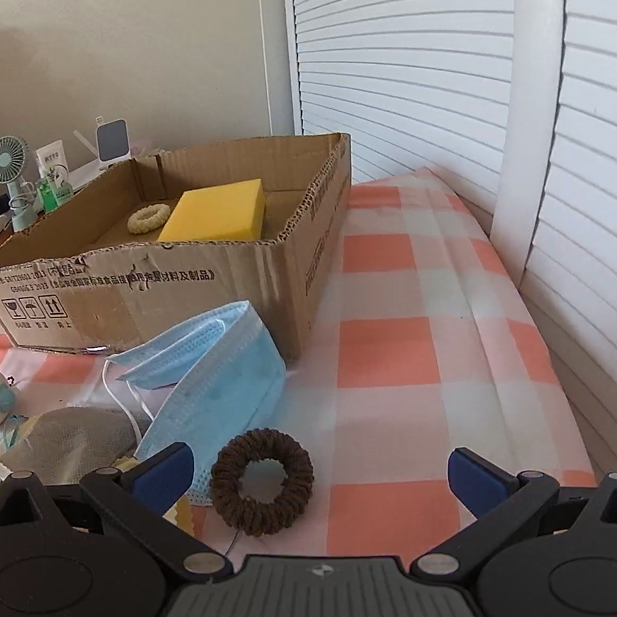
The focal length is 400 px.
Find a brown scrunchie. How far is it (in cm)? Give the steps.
Pixel: (260, 518)
Edges: (217, 459), (307, 504)
Apparent size = sqrt((307 - 217)^2 + (504 - 459)^2) = 101 px
True size ≈ 4.1 cm
Depth = focal length * true size / apparent size = 400 * 4.1 / 101 = 16.2 cm
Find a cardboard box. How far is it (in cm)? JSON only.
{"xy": [74, 283], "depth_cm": 19.9}
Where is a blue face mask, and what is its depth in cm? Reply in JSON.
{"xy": [224, 365], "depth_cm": 17.6}
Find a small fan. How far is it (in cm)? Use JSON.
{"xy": [9, 168], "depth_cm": 55.2}
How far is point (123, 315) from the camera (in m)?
0.212
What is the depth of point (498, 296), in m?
0.259
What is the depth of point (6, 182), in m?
0.564
